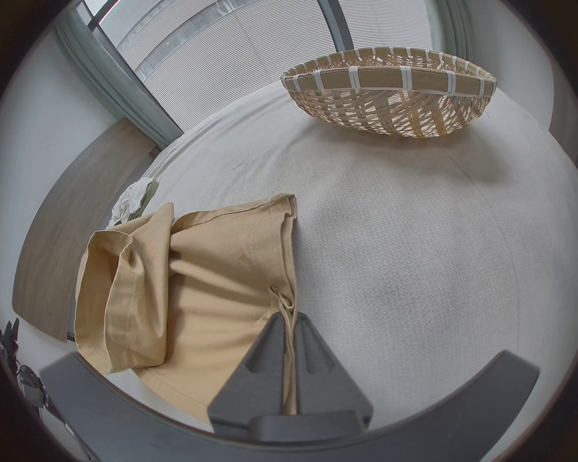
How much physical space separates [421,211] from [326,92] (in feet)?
0.408

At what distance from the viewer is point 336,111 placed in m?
0.120

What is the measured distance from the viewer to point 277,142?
0.703 feet

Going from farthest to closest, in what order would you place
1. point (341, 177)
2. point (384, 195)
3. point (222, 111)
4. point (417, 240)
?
point (222, 111)
point (341, 177)
point (384, 195)
point (417, 240)

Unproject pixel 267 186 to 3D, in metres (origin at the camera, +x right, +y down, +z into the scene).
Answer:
(-0.023, -0.049, 0.168)

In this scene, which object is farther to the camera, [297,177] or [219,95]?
[219,95]

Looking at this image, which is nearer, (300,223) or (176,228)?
(300,223)

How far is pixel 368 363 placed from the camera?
6.3 centimetres

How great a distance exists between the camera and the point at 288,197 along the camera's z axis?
0.463ft

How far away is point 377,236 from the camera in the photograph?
9.4 centimetres

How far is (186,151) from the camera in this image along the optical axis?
1.534 ft

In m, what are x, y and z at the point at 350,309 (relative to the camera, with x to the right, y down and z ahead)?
(0.036, 0.046, 0.081)

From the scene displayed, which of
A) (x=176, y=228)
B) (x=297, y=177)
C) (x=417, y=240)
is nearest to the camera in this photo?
(x=417, y=240)

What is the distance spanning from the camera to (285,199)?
139 millimetres

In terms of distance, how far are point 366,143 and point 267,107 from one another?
1.187 ft

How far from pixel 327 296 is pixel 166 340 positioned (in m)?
0.165

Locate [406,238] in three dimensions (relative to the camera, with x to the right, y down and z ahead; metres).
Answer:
(0.076, 0.004, 0.085)

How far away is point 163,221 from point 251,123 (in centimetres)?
29.5

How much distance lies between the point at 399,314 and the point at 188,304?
16.8cm

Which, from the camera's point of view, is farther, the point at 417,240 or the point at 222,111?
the point at 222,111

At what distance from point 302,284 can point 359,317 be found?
0.041 meters

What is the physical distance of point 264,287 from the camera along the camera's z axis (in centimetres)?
10.2

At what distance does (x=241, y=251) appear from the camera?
10.9cm
